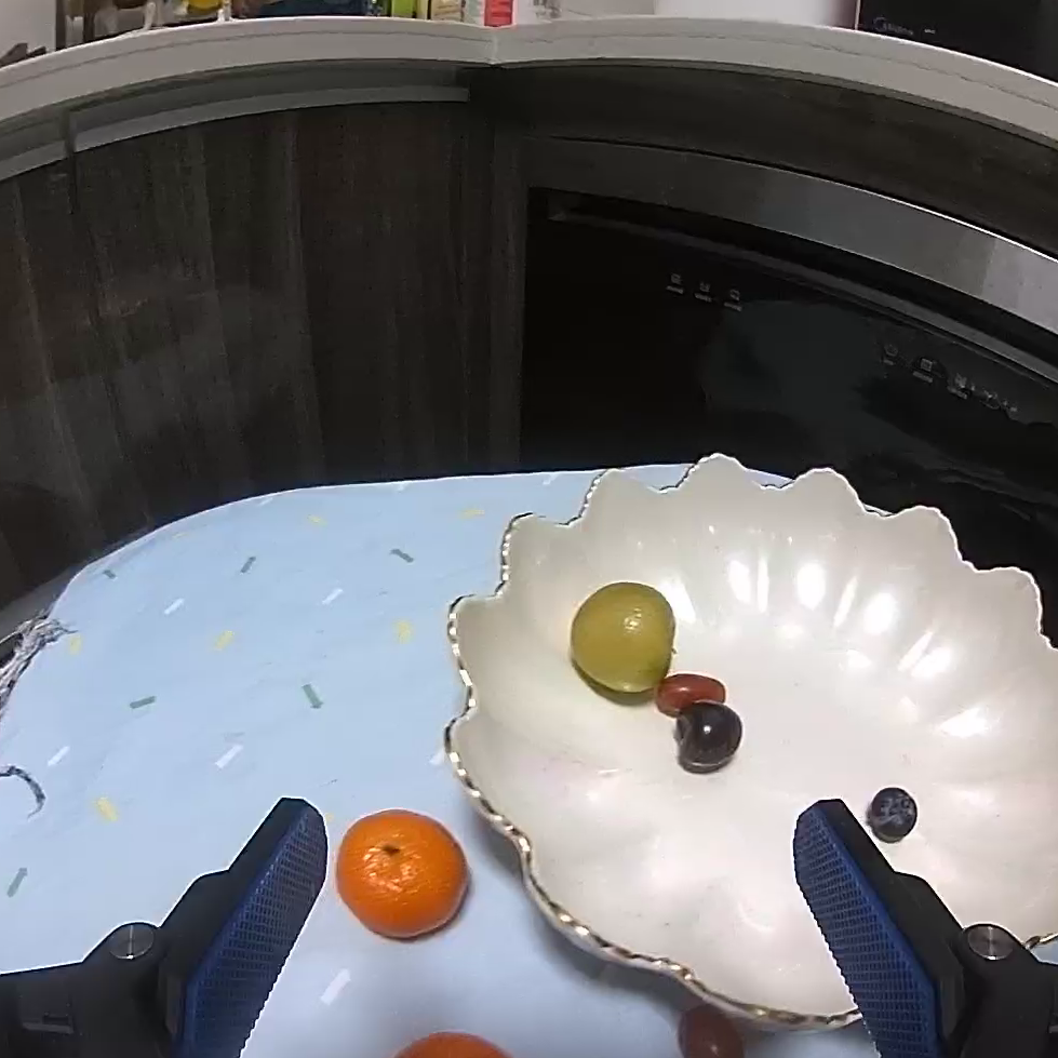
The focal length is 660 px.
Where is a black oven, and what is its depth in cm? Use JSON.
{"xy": [768, 318], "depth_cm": 45.7}
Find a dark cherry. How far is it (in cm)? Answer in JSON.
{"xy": [708, 733], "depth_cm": 26.0}
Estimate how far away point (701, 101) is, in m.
0.38
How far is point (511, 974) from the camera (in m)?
0.21
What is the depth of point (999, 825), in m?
0.23
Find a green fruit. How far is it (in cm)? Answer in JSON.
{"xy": [624, 630], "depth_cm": 27.4}
